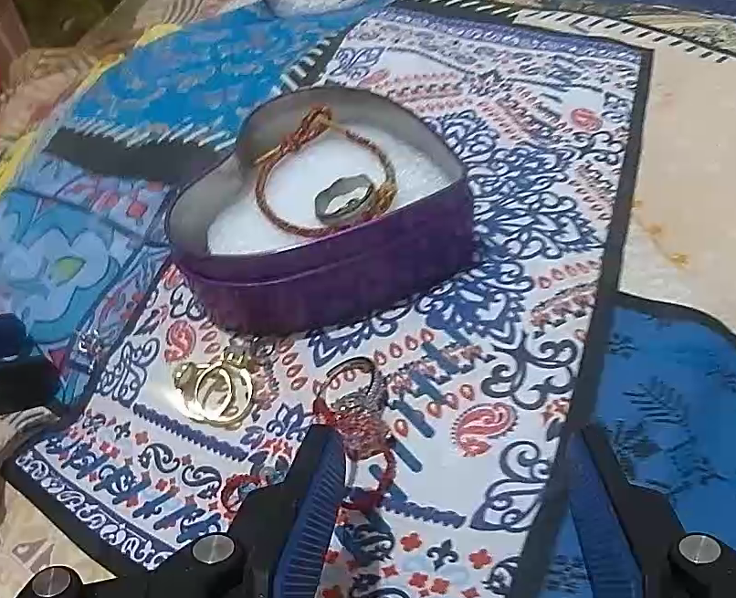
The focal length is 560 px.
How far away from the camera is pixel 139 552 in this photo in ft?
0.451

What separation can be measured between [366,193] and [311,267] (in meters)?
0.038

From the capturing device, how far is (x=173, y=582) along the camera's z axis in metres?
0.072

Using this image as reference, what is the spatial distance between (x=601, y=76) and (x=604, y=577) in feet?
0.828

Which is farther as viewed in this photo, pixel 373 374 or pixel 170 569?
pixel 373 374

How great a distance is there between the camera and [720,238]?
18.5cm

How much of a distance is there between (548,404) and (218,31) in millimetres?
367

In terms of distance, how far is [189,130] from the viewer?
0.922ft

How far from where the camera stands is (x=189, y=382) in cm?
18.0

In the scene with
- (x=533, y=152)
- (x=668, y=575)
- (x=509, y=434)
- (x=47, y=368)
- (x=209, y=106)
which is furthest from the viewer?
(x=209, y=106)

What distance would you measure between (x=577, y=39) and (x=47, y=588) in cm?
33.5

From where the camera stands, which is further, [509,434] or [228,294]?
[228,294]

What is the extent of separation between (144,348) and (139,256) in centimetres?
6.5

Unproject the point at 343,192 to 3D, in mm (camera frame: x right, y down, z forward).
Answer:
(-9, -37, 193)

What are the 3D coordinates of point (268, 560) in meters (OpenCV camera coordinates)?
(-0.016, 0.039, 0.078)

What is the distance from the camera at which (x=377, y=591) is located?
0.375 ft

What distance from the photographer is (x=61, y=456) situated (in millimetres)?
172

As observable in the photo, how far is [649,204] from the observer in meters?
0.198

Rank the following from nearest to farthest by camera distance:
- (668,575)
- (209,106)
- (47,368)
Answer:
(668,575) < (47,368) < (209,106)

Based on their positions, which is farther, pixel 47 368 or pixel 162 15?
pixel 162 15

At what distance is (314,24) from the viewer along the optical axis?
37.8 centimetres

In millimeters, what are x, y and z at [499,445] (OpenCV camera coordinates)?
(33, 38, 139)

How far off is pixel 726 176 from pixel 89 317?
0.284 meters
